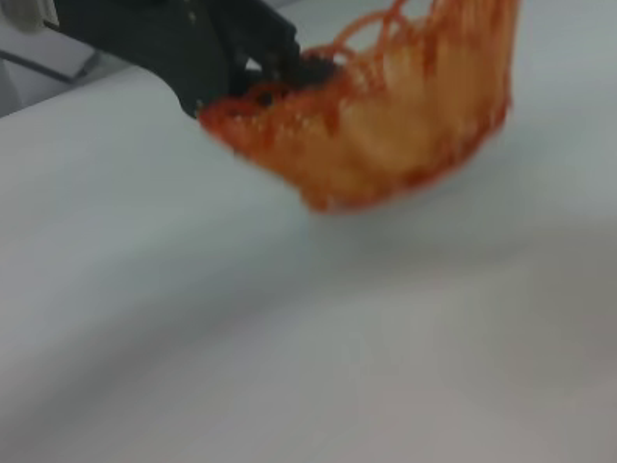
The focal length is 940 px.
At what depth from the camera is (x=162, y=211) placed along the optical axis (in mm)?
552

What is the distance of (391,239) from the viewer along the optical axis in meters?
0.454

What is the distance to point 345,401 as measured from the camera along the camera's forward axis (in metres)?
0.362

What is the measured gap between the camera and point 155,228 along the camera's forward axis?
1.759 feet

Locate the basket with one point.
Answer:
(398, 106)

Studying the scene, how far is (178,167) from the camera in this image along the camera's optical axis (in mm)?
601

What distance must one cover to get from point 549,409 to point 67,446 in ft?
0.623

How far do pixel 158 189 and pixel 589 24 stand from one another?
0.999ft

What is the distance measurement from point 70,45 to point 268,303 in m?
0.460

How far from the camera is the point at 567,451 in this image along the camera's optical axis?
0.309 meters

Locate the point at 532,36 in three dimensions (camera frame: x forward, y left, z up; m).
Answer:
(0.631, -0.151, 0.132)

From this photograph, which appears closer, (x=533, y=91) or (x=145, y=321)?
(x=145, y=321)

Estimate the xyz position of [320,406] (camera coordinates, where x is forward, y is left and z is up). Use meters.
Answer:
(0.364, -0.005, -0.067)

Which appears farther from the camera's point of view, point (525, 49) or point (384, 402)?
point (525, 49)

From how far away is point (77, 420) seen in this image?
40.1 centimetres

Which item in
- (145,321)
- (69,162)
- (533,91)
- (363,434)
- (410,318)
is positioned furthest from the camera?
(69,162)

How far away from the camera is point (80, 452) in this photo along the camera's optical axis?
381 mm

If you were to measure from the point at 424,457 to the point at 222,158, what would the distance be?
1.026 feet
